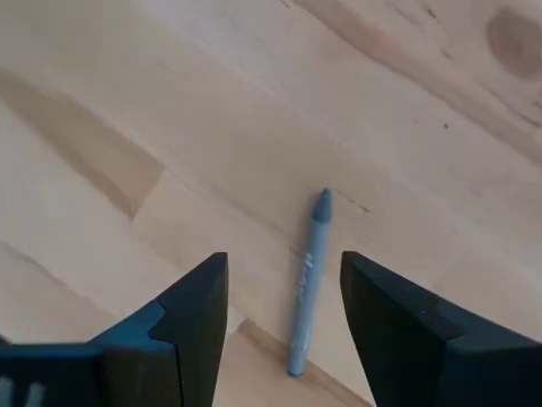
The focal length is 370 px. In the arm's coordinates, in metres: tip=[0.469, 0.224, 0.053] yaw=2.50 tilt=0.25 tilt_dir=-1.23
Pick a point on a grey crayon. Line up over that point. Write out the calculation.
Grey crayon: at (313, 265)
Going straight down, the gripper lands at: (304, 220)
Offset right in the picture ≈ 0.004 m
Offset up in the picture ≈ -0.021 m
Picture right, in the arm's axes = (cos(yaw), sin(yaw)) = (cos(2.50), sin(2.50)) = (-0.801, 0.598)
Picture up, in the arm's axes = (-sin(yaw), cos(yaw)) = (-0.598, -0.801)
Move = offset right × picture right + offset up × picture up = 0.004 × (-0.801, 0.598) + (-0.021) × (-0.598, -0.801) = (0.009, 0.019) m
Goal = tip + move = (0.469, 0.224) + (0.009, 0.019) = (0.478, 0.243) m
Length of the move = √(0.009² + 0.019²) = 0.021 m
Lined up before the move (within 0.02 m)? 0.021 ≥ 0.02, so no
